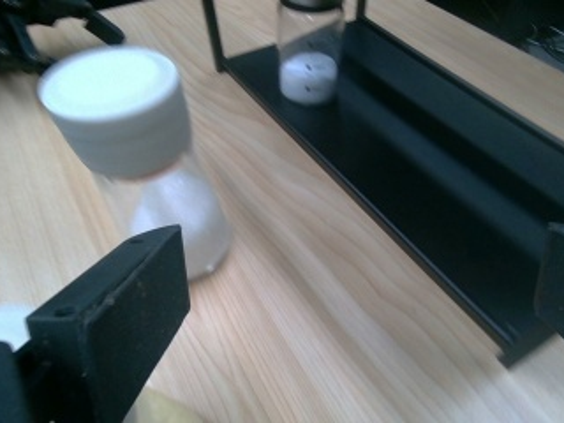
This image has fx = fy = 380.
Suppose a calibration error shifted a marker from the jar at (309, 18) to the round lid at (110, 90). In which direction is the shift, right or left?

left

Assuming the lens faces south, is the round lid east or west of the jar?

east

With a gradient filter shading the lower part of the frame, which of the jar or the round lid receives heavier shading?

the round lid

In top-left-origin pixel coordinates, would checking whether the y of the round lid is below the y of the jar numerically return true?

no

